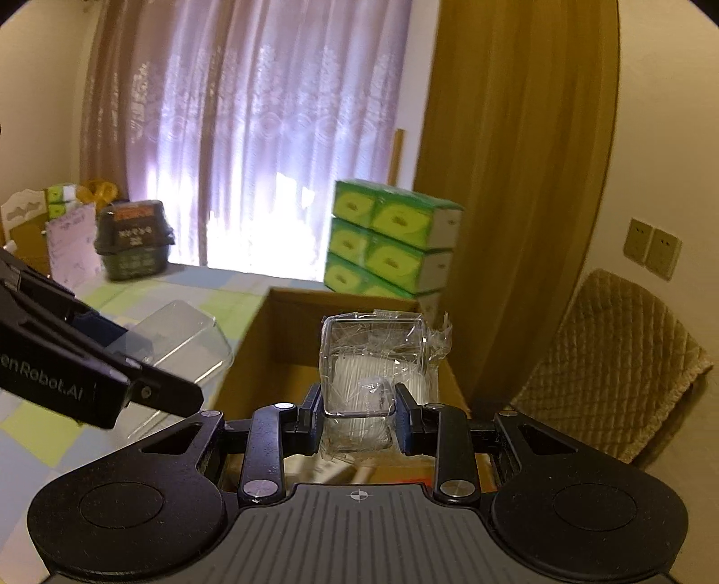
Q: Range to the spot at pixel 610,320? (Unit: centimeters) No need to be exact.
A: It's roughly 57 centimeters from the lens.
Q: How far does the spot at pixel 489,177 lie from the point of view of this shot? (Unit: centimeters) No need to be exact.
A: Roughly 67 centimeters.
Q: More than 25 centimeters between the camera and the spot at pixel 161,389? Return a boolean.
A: false
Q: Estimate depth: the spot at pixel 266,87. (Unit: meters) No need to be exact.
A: The depth is 1.26 meters.
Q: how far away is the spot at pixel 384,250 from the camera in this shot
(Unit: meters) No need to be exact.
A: It's 0.61 meters away.
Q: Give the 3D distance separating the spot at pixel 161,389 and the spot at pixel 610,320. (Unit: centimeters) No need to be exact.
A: Roughly 77 centimeters in a straight line.
